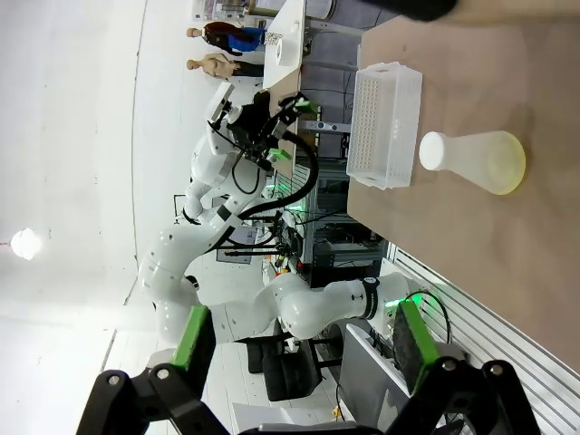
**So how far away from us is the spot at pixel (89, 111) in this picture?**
3.972 m from the camera.

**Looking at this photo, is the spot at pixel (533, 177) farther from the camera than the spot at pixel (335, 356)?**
Nope.

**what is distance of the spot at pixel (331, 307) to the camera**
Roughly 0.839 m from the viewpoint.

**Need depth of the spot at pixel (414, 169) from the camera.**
0.708 m or so.

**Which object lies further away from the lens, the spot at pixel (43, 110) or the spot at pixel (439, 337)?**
It would be the spot at pixel (43, 110).

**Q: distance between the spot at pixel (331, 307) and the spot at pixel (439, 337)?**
I'd say 0.312 m.

